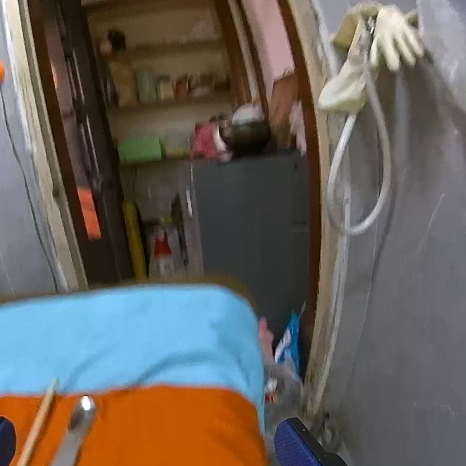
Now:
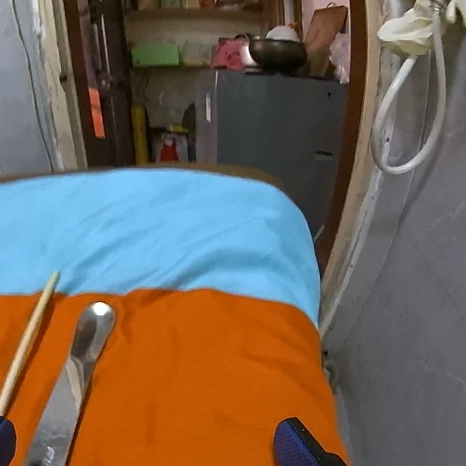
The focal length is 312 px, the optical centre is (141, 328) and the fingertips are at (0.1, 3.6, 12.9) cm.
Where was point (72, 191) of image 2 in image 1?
[66, 311]
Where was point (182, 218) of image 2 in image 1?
[146, 329]
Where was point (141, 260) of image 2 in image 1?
[115, 365]
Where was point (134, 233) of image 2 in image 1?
[111, 345]
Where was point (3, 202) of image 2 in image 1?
[14, 321]
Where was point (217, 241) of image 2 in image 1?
[170, 346]
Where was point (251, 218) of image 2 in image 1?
[198, 322]
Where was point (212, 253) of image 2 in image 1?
[164, 356]
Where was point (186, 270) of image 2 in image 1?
[147, 370]
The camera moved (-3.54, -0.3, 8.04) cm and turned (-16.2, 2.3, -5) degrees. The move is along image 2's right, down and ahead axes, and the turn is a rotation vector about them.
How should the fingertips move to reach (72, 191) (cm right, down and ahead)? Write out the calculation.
Same point in image 1: (66, 311)
Lens distortion: too large to triangulate
Depth ≈ 25.9 cm
Right of the camera ≈ -6.2 cm
Down from the camera ≈ -12.5 cm
From the fingertips = (right, down, depth) − fingertips = (-6.2, -12.5, 25.9) − (0.1, 3.6, 12.9) = (-6.3, -16.1, 13.0) cm
If I closed now, would that point be between the fingertips? no
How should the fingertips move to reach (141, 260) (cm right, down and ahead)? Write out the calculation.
Same point in image 1: (115, 365)
Lens distortion: small
Without the rotation = (115, 365) rotated by (16.2, -2.3, 5) degrees = (103, 273)
Disparity in x = 103 − 141 = -38 px
Pixels from centre = 103 − 141 = -38 px
Depth = (focal length × move right − pixels from centre × move ahead) / disparity = (312 × (-3.54) − (-38) × 8.04) / (-38) = (-1104.48 − (-305.52)) / (-38) = -798.96 / (-38) = 21.0 cm
Right of the camera = (x − centre x) × depth / focal length = (141 − 141) × 21.0 / 312 = 0.0 cm
Down from the camera = (y − centre y) × depth / focal length = (260 − 328) × 21.0 / 312 = -4.6 cm
From the fingertips = (right, down, depth) − fingertips = (0.0, -4.6, 21.0) − (0.1, 3.6, 12.9) = (-0.1, -8.2, 8.1) cm
If I closed now, would that point be between the fingertips? no
